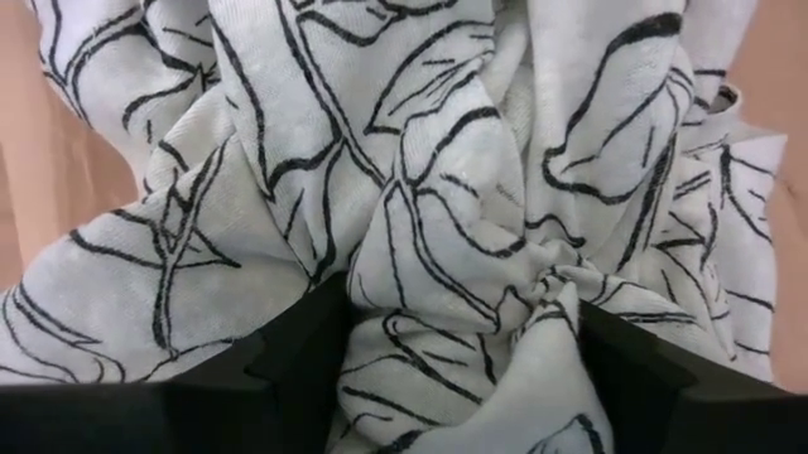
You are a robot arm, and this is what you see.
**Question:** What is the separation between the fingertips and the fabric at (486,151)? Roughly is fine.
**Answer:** 4 cm

